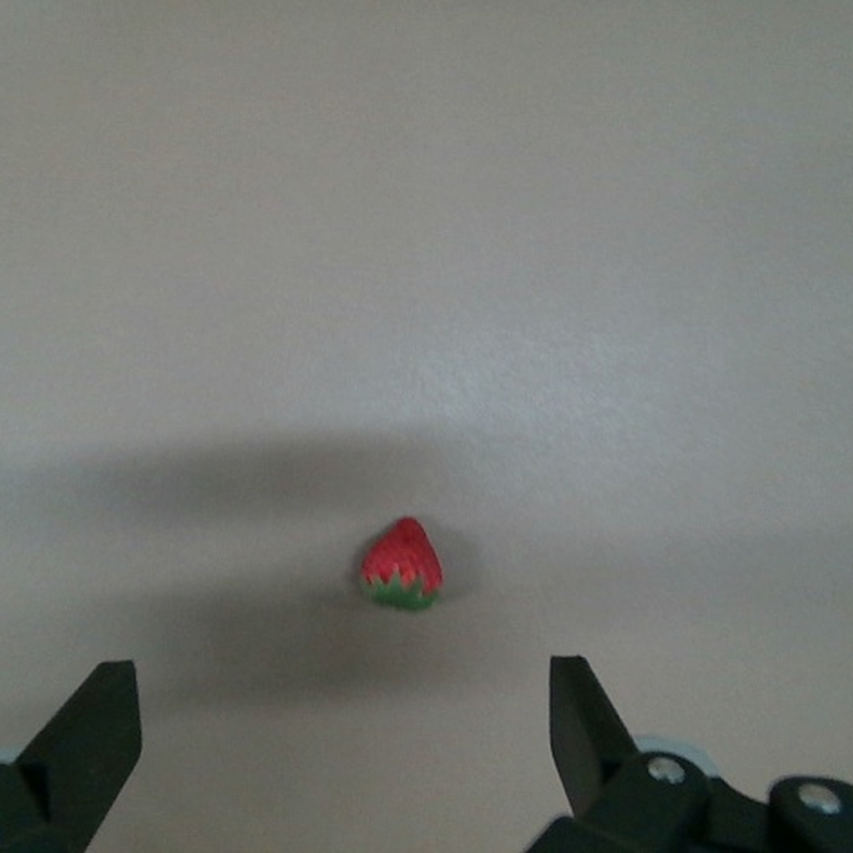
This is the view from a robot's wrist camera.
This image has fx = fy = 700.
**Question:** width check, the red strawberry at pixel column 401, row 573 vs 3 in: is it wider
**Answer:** no

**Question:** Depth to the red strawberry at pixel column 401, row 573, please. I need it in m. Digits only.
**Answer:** 0.286

